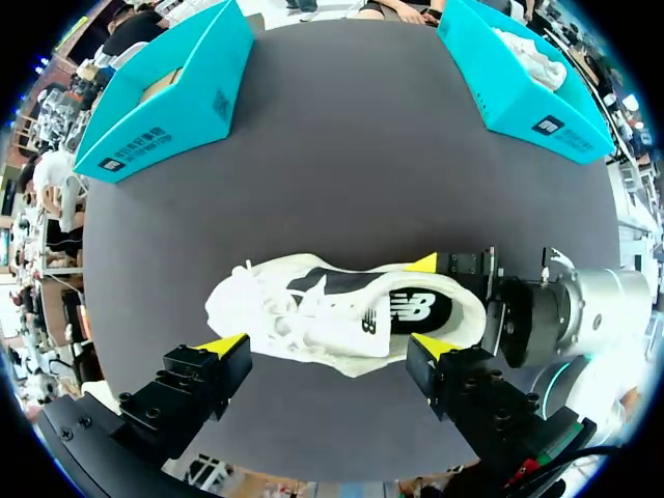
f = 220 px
Along the viewing direction, how far away is the spot at pixel (346, 264), in meters? Return JSON.
=> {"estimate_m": 0.261}
Along the viewing direction, how far away is the spot at pixel (312, 166), in meters? Return JSON.
=> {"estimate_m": 0.266}
Along the viewing direction, how far away is the spot at pixel (277, 217), in meters? Return JSON.
=> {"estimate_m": 0.269}
Along the viewing direction, how far away is the spot at pixel (210, 90), in meters? Return JSON.
=> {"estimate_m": 0.202}
Along the viewing direction, how far away is the spot at pixel (412, 86), in meters? Return JSON.
=> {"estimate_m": 0.256}
Along the viewing direction, how far away is the spot at pixel (485, 130), in meters? Return JSON.
=> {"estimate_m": 0.245}
What is the distance between the camera and the spot at pixel (441, 145), in meters? Return JSON.
=> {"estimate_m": 0.252}
I need the actual distance from the spot at pixel (312, 166) to the spot at pixel (412, 86), not the on-screen one. [meters] Return JSON.
=> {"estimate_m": 0.216}
